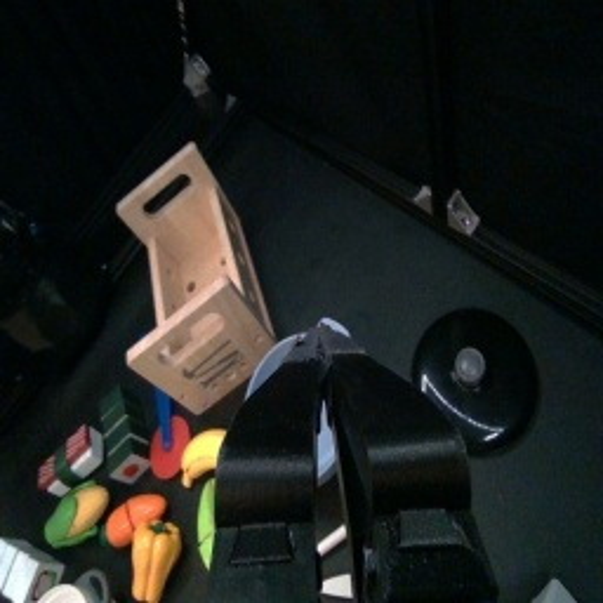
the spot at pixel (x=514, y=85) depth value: 30.2 centimetres
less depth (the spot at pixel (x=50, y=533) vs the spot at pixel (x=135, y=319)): the spot at pixel (x=50, y=533)
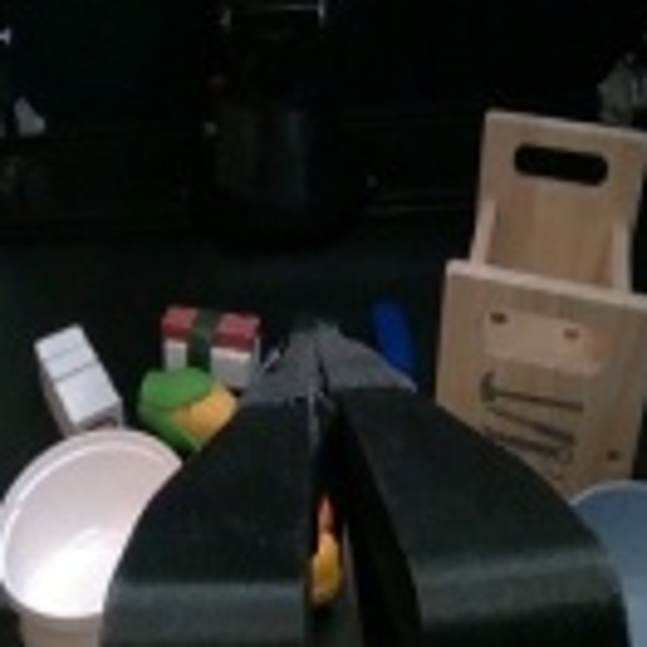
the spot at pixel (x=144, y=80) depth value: 80.2 centimetres
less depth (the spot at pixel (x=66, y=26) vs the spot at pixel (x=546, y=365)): the spot at pixel (x=546, y=365)
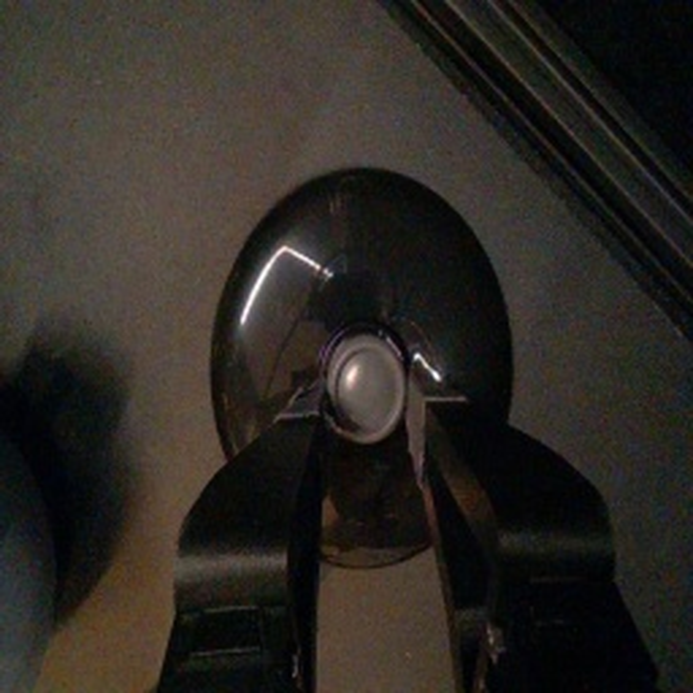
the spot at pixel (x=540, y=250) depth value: 17.0 centimetres
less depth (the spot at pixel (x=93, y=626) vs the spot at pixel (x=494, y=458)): the spot at pixel (x=494, y=458)
